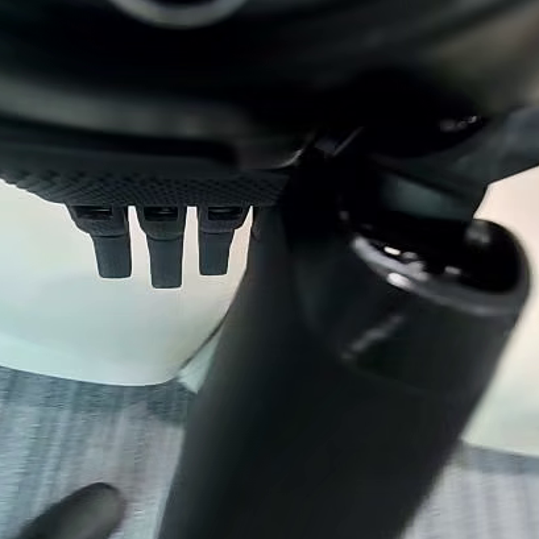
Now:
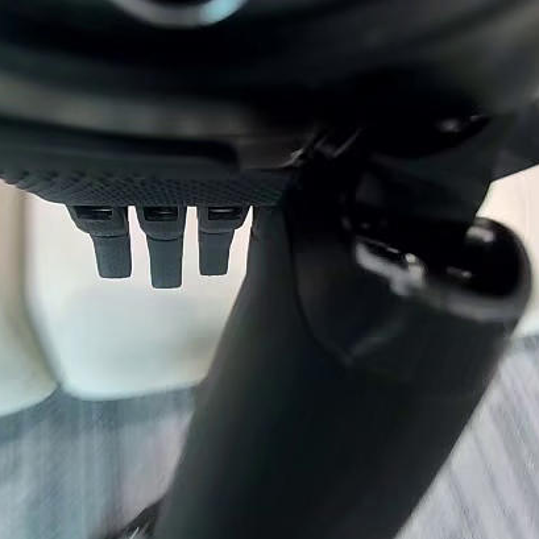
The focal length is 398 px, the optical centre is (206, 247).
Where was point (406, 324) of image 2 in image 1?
on the gripper
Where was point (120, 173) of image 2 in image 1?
on the gripper
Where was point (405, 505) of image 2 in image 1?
on the gripper
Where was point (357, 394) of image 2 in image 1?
on the gripper
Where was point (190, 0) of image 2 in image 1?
on the gripper
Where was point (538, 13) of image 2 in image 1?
on the gripper
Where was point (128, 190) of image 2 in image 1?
on the gripper
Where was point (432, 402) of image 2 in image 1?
on the gripper
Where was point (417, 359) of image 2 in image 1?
on the gripper
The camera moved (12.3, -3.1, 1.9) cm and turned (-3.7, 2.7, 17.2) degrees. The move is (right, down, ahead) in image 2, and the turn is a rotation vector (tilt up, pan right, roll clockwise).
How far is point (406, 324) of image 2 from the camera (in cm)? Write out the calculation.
Same point in image 1: it moves with the camera, so can't triangulate
Estimated depth ~ 5.5 cm
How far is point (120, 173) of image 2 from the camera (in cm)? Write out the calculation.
Same point in image 1: it moves with the camera, so can't triangulate
Estimated depth ~ 6.7 cm
